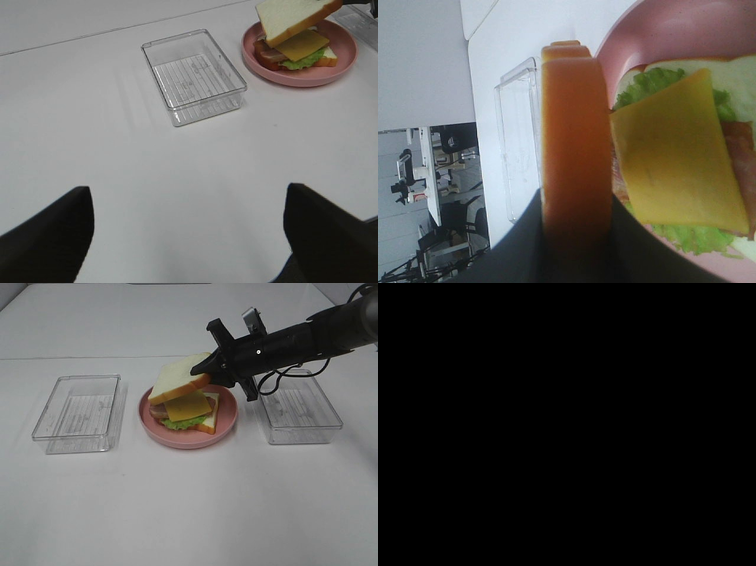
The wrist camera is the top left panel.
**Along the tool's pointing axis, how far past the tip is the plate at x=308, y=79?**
Around 388mm.

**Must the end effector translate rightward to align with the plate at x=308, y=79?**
Yes.

